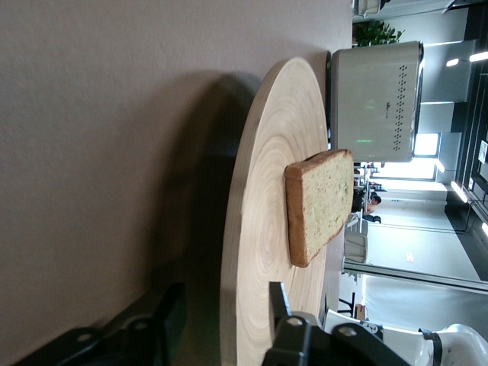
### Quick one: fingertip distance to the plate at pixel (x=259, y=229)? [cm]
7.7 cm in a straight line.

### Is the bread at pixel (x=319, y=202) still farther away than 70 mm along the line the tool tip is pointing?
Yep

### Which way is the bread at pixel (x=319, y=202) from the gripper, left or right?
Right for the bread at pixel (x=319, y=202).

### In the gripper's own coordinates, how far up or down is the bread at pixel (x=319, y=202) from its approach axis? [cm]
It's 3.2 cm up.

